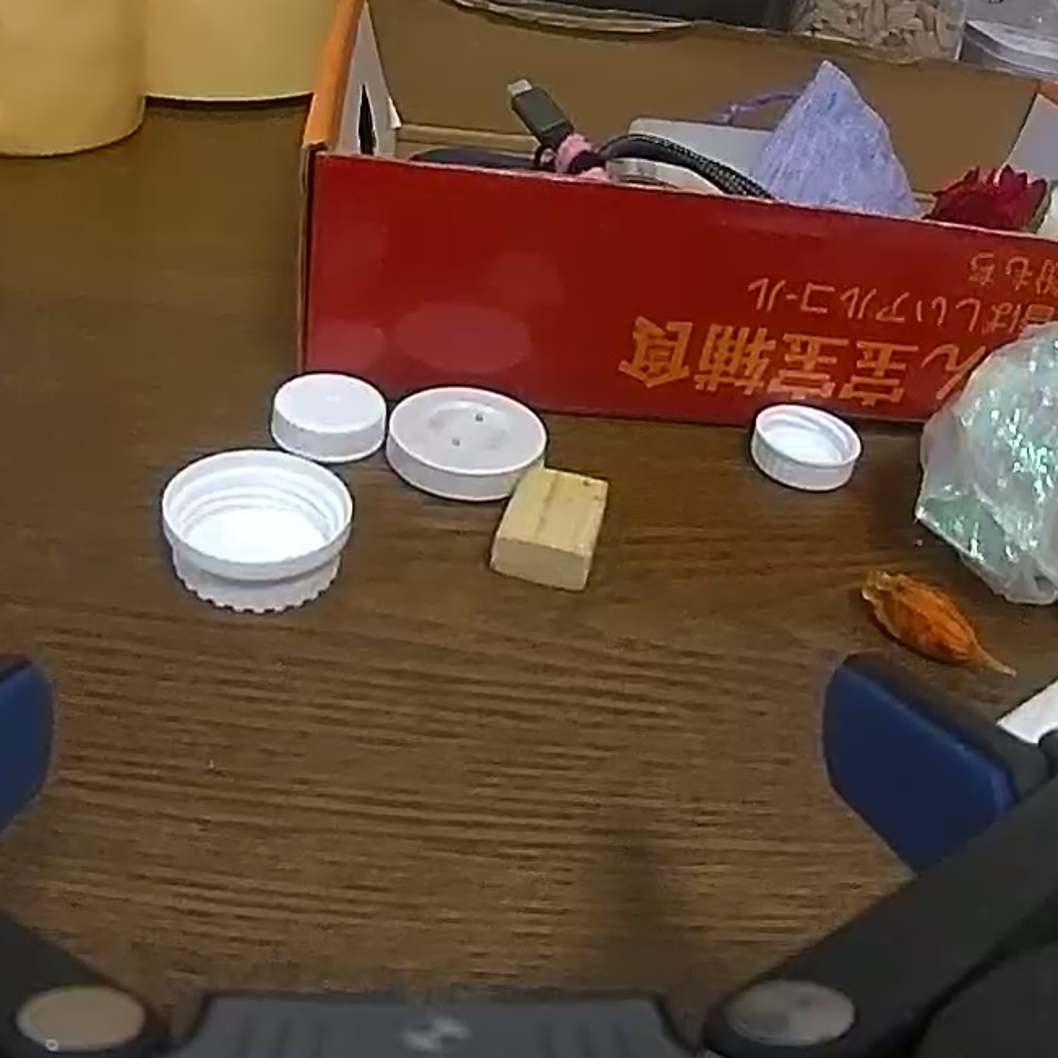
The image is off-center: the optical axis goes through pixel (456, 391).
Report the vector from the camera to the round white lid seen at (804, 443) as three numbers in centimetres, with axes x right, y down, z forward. [9.9, 2.1, 31.9]
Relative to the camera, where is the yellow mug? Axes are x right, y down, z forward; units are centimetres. [-16.4, -12.7, 45.4]
